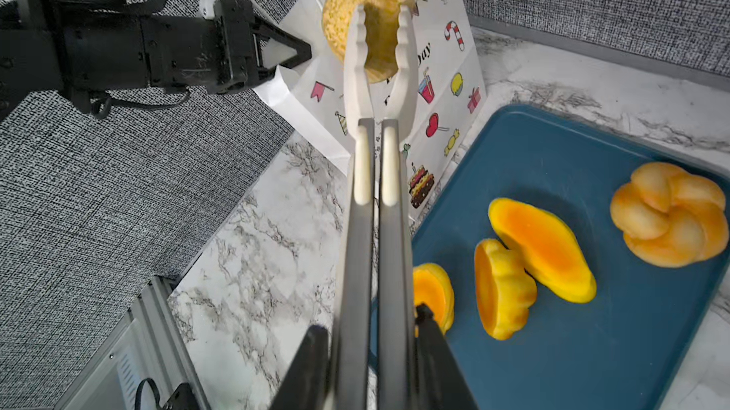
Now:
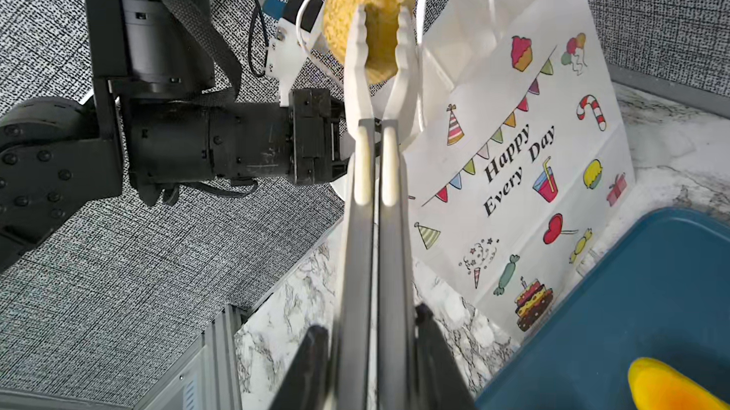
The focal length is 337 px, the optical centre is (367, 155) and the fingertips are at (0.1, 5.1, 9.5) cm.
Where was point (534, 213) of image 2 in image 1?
[418, 111]
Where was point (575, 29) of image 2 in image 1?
out of view
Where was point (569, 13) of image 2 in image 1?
out of view
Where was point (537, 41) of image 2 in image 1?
out of view
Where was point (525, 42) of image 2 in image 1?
out of view
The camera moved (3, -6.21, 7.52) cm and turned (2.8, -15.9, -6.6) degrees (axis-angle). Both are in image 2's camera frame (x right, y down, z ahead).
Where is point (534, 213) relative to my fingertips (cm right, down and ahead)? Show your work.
Same point in image 1: (418, 111)
Lens distortion: small, but non-square pixels can throw off triangulation
Estimated depth ≈ 30.0 cm
Right of the camera ≈ 14.9 cm
Down from the camera ≈ 4.8 cm
From the fingertips = (right, down, depth) - fingertips = (14.9, 4.8, 30.0) - (0.1, 5.1, 9.5) = (14.8, -0.3, 20.5) cm
Between the fingers? no
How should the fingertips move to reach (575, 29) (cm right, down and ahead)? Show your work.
Same point in image 1: out of view, so can't triangulate
Estimated depth ≈ 25.9 cm
Right of the camera ≈ 16.0 cm
Down from the camera ≈ -9.1 cm
From the fingertips = (right, down, depth) - fingertips = (16.0, -9.1, 25.9) - (0.1, 5.1, 9.5) = (15.9, -14.2, 16.4) cm
Between the fingers? no
